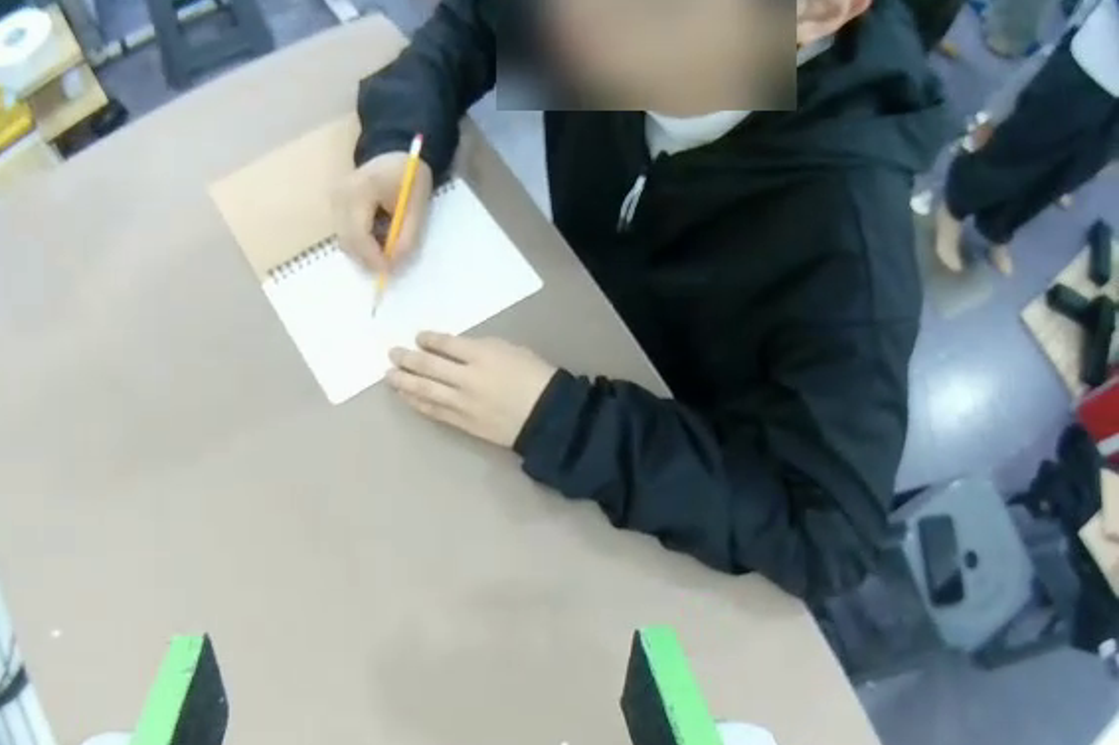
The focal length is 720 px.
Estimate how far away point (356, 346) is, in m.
0.590
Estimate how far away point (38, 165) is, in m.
1.579
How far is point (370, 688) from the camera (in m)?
0.518
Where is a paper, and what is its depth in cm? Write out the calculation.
Position in the image: (467, 273)
Endpoints: (294, 344), (499, 228)
Apparent span = sqrt((499 - 294)^2 + (344 - 228)^2) = 236 px
Physical span: about 20.9 cm
Depth = focal length * physical span / apparent span = 720 * 20.9 / 236 = 63.8 cm
